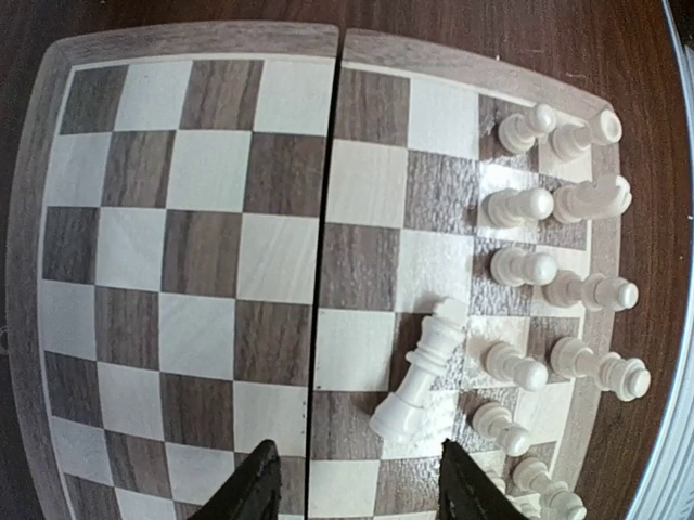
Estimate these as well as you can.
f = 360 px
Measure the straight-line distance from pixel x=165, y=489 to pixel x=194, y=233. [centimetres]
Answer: 10.9 centimetres
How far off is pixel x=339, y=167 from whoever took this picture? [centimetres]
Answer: 12.7 centimetres
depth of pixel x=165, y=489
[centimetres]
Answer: 12.2 centimetres
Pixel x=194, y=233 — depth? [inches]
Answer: 4.8 inches
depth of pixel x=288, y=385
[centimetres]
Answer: 12.8 centimetres
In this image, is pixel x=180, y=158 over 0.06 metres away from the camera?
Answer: yes
